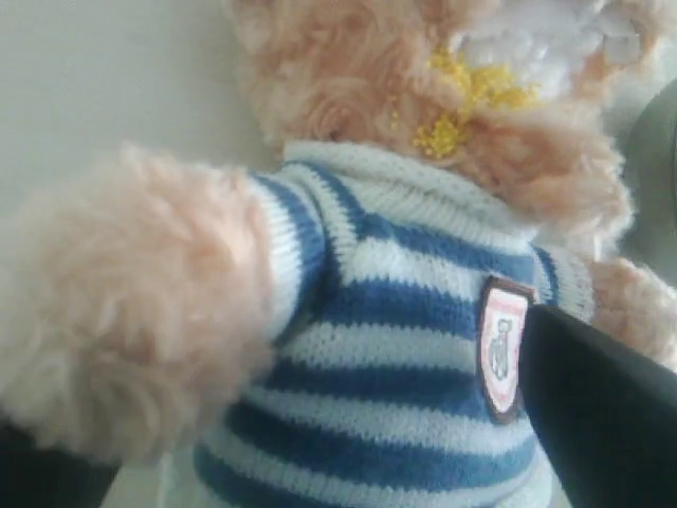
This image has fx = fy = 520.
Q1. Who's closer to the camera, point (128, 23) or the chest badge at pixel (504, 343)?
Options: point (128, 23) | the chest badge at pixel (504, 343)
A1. the chest badge at pixel (504, 343)

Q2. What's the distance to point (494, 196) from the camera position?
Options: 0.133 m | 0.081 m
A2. 0.133 m

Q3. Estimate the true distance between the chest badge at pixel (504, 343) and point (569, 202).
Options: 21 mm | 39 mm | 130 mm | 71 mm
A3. 39 mm

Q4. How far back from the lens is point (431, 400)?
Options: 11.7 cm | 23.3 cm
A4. 11.7 cm

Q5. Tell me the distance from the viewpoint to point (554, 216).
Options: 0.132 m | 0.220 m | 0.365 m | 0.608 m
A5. 0.132 m

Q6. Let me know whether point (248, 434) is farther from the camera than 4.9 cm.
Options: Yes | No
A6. Yes

